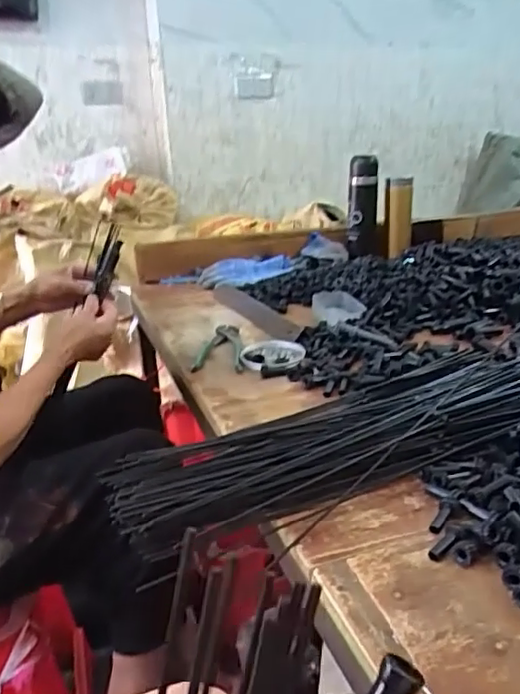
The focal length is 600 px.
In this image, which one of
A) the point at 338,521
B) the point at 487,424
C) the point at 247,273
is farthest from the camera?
the point at 247,273

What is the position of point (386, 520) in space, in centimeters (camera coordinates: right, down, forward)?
(10.8, 14.9, 51.0)

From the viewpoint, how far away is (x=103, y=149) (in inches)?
102.61

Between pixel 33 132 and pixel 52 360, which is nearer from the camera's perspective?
pixel 52 360

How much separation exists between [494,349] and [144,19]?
2.25m

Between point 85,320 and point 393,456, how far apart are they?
0.52 meters

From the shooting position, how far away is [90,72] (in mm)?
2457

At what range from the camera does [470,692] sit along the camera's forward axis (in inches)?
14.09

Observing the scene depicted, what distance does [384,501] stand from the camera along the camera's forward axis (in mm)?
534

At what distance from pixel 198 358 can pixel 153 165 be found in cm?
194.9

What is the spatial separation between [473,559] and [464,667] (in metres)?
0.10

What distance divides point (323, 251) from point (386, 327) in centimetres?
43.1

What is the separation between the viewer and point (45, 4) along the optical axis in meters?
2.49

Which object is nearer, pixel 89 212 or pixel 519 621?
pixel 519 621

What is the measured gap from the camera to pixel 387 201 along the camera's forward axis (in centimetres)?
128.8

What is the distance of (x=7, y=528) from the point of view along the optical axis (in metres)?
0.74

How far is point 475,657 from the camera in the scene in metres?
0.38

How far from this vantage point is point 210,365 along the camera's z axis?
2.805 ft

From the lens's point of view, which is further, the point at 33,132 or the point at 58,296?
the point at 33,132

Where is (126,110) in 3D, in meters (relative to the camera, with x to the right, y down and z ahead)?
(-0.540, -0.954, 2.440)

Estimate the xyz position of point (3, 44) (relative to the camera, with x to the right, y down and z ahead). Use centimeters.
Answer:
(-98.7, -116.4, 234.1)

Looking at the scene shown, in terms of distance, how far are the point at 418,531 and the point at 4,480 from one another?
56.5 cm

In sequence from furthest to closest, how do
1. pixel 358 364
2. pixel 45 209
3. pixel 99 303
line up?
pixel 45 209 → pixel 99 303 → pixel 358 364
